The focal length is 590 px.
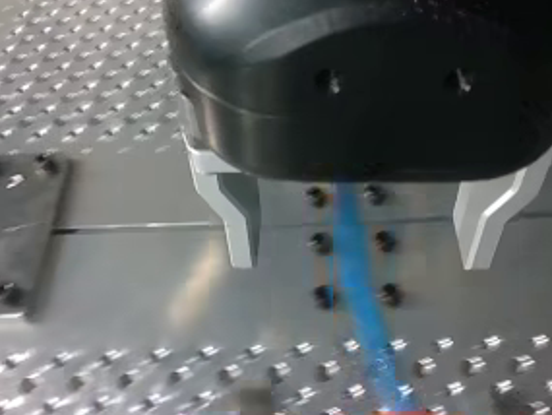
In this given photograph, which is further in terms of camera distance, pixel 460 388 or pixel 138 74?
pixel 138 74

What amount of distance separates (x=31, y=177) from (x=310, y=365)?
178mm

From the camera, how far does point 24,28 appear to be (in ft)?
1.346

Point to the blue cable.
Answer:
(357,266)

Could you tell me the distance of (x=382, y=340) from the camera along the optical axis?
247mm

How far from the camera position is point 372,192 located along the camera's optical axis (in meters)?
0.298

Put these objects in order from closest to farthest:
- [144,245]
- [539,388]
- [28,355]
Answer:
[539,388]
[28,355]
[144,245]

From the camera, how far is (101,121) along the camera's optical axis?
0.350 metres

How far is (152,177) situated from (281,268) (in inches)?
3.60

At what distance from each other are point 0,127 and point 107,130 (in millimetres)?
61

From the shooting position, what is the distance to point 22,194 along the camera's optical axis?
30.8 cm

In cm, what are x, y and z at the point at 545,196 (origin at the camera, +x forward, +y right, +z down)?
(29.1, 13.7, -0.6)

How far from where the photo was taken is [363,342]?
0.247 m

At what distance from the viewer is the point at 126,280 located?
0.903 feet

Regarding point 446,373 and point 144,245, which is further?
point 144,245

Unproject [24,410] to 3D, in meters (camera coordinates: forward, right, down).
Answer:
(0.239, -0.100, 0.081)

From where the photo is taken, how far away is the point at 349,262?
0.273m

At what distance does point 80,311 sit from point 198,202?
0.252ft
